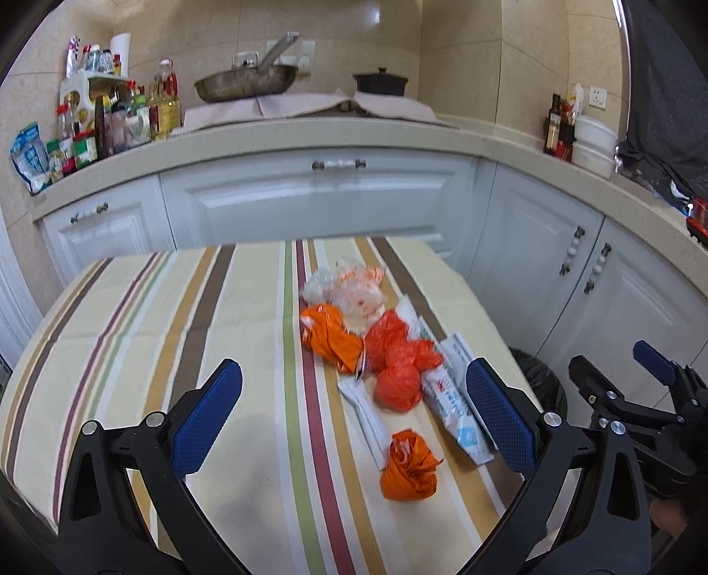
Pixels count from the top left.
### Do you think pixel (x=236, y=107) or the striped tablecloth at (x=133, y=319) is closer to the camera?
striped tablecloth at (x=133, y=319)

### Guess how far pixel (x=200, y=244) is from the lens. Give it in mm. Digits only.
555

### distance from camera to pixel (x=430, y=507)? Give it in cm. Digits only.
15.7

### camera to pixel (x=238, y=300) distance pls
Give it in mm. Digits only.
352

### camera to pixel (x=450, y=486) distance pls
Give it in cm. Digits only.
17.0

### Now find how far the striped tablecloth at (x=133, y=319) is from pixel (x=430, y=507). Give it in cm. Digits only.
42.9

